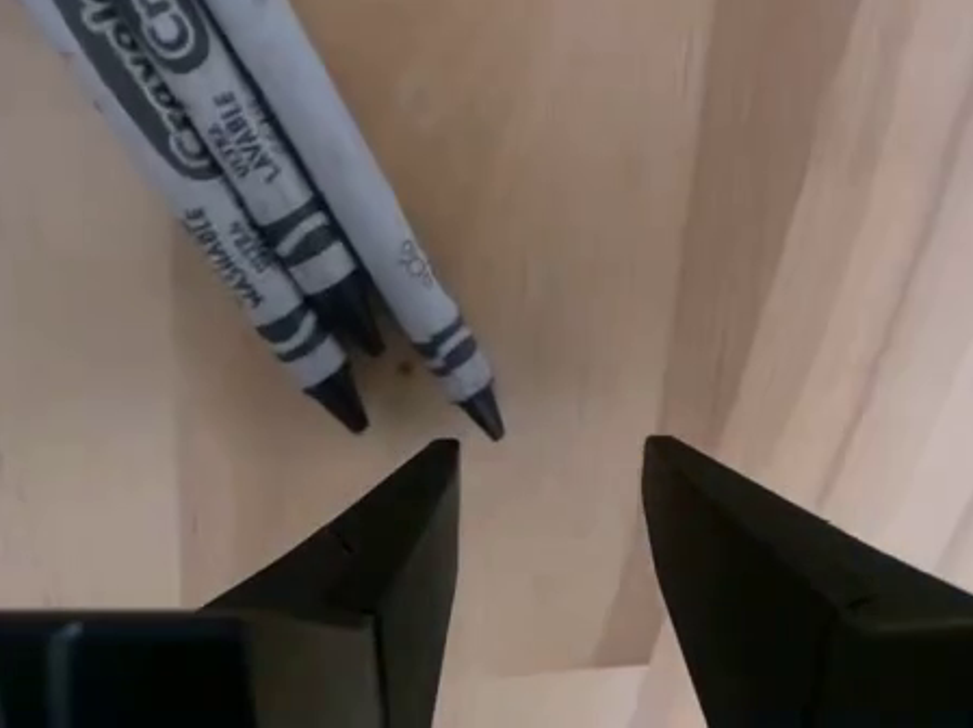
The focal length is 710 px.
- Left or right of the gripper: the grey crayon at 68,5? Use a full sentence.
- For alignment with the grey crayon at 68,5, the direction of travel is left.
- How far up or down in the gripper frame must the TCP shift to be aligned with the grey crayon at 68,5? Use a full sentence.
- In the wrist view, the vertical jog that puts the tool tip in line with the grey crayon at 68,5 is 6.3 centimetres up.
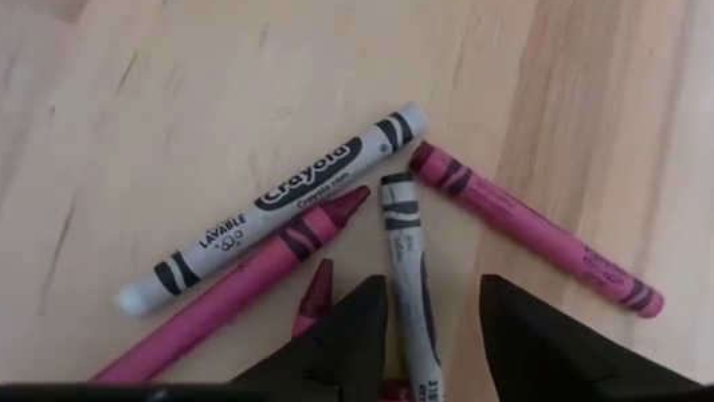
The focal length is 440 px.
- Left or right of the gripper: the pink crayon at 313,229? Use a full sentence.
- For alignment with the pink crayon at 313,229, the direction of travel is left.
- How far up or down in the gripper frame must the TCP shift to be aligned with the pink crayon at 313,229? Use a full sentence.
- In the wrist view, the vertical jog that puts the tool tip in line with the pink crayon at 313,229 is 1.9 centimetres up.
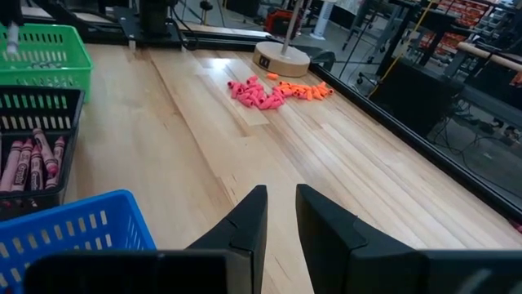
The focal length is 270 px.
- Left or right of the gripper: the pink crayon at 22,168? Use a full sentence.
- For alignment with the pink crayon at 22,168, the direction of travel is left.
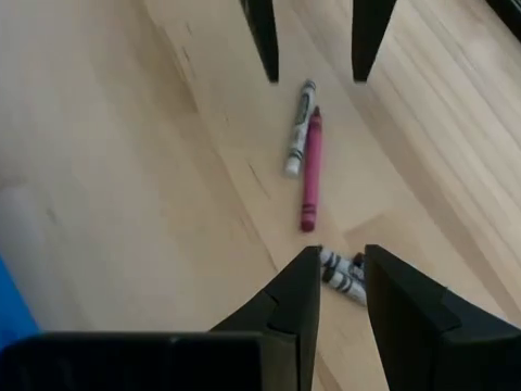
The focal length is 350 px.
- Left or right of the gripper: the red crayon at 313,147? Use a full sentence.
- For alignment with the red crayon at 313,147, the direction of travel is left.
